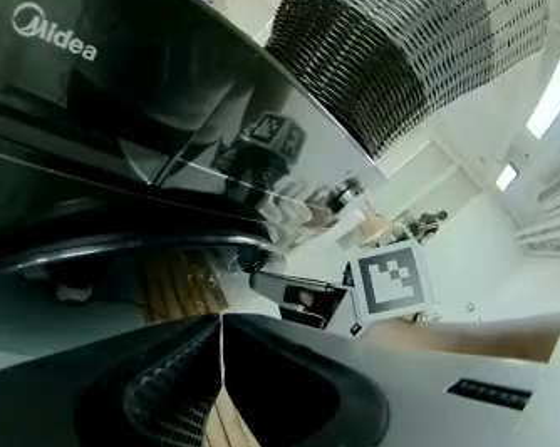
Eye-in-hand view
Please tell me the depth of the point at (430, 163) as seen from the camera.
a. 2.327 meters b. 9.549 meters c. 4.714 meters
c
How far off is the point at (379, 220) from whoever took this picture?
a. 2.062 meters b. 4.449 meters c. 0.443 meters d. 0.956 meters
b
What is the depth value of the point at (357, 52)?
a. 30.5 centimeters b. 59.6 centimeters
a
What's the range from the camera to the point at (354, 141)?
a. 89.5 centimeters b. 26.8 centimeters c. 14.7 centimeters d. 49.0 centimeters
b
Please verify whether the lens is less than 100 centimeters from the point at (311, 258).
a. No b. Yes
a
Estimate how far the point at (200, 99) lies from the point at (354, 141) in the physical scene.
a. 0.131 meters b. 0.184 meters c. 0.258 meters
b
